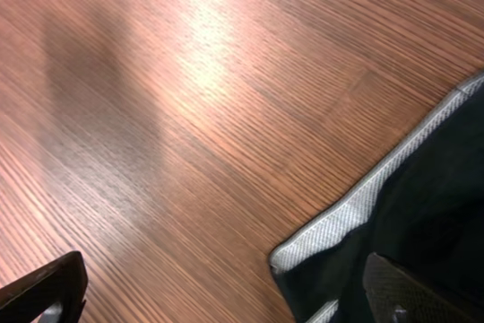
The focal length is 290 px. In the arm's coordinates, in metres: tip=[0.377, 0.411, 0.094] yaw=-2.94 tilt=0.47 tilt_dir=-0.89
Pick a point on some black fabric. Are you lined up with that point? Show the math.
Black fabric: pixel (442, 225)
Where the gripper would land: (266, 211)
Gap right in the picture ≈ 0.105 m
Gap up in the picture ≈ -0.003 m
Picture right, in the arm's axes = (cos(yaw), sin(yaw)) = (cos(-2.94), sin(-2.94)) = (-0.980, -0.200)
Picture up, in the arm's axes = (-sin(yaw), cos(yaw)) = (0.200, -0.980)
Move = gap right × picture right + gap up × picture up = 0.105 × (-0.980, -0.200) + (-0.003) × (0.200, -0.980) = (-0.103, -0.018) m
New position = tip + move = (0.377, 0.411) + (-0.103, -0.018) = (0.274, 0.393) m
Distance to move = √((-0.103)² + (-0.018)²) = 0.105 m
Lined up (within 0.02 m)? 0.105 ≥ 0.02, so no
